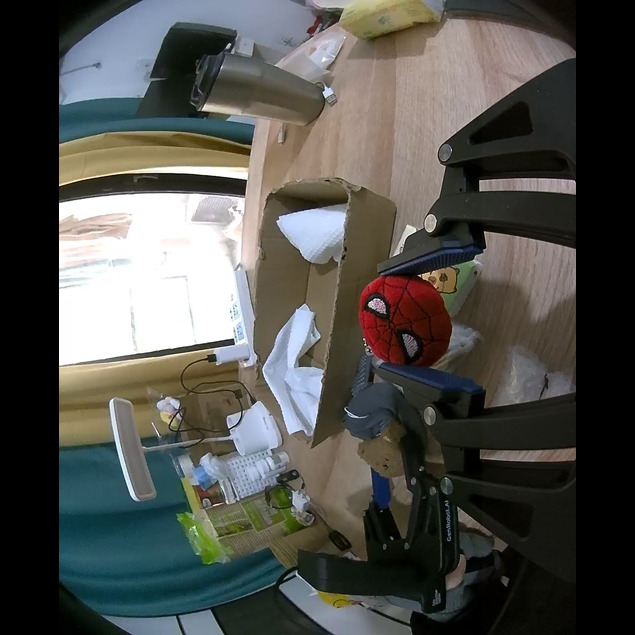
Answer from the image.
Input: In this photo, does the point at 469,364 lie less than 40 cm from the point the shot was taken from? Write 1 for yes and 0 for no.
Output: 1
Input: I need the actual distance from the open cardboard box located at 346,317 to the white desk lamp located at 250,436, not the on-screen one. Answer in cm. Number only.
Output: 38.0
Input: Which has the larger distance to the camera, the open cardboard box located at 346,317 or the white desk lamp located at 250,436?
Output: white desk lamp
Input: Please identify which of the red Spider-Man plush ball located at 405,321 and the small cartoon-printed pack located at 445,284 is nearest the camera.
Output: red Spider-Man plush ball
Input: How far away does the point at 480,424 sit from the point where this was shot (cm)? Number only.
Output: 5.4
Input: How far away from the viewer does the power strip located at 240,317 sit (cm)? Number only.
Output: 44.5
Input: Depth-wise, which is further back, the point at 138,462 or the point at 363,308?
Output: point at 138,462
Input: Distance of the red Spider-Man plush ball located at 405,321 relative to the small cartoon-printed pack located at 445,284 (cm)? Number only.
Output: 7.4
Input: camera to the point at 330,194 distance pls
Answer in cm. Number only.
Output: 21.0
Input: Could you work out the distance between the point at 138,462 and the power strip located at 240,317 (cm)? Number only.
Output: 31.6
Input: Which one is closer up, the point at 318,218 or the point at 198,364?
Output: point at 318,218
